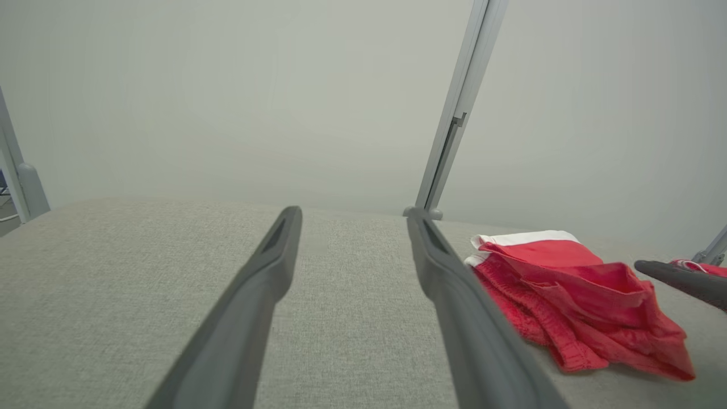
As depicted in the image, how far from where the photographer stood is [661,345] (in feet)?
0.695

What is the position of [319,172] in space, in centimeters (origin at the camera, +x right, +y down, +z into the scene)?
(-10.8, -5.9, 69.1)

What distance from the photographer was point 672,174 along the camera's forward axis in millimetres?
756

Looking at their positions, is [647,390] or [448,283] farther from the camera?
[647,390]

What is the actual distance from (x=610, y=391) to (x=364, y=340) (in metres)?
0.208

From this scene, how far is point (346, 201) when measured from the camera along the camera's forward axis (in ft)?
2.407

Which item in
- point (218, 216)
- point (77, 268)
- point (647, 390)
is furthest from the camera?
point (218, 216)

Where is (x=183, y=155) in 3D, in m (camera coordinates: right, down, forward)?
(-0.422, -0.097, 0.649)

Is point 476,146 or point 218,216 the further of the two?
point 476,146

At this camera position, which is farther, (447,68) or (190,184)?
(190,184)

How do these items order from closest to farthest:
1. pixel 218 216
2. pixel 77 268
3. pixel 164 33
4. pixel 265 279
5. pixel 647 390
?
pixel 265 279
pixel 647 390
pixel 77 268
pixel 218 216
pixel 164 33

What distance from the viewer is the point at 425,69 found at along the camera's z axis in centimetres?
60.1

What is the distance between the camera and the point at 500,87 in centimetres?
62.9

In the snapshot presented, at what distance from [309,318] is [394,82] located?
20.70 inches

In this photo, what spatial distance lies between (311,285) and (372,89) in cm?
47.4

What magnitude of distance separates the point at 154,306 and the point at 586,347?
0.369 meters

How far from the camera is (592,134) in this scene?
0.690 m

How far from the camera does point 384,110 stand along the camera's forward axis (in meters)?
0.635

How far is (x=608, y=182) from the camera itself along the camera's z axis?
757 millimetres

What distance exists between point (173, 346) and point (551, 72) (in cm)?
80.5

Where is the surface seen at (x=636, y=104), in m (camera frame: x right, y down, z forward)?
(0.675, -0.229, 0.660)

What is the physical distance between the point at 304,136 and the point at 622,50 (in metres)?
0.749

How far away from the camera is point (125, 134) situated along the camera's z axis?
2.022ft
